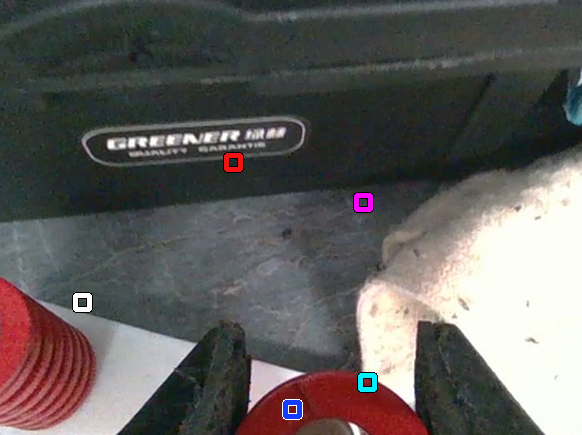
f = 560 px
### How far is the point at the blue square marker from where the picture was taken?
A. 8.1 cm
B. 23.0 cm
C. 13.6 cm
A. 8.1 cm

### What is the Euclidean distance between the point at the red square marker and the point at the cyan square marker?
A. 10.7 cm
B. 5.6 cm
A. 10.7 cm

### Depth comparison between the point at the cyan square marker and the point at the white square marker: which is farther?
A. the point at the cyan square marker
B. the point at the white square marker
B. the point at the white square marker

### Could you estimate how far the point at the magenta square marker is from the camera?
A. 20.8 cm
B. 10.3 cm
A. 20.8 cm

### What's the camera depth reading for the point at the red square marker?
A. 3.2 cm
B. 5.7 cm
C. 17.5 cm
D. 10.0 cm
C. 17.5 cm

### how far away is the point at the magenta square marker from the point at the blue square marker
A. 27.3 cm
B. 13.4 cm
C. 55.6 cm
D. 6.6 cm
B. 13.4 cm

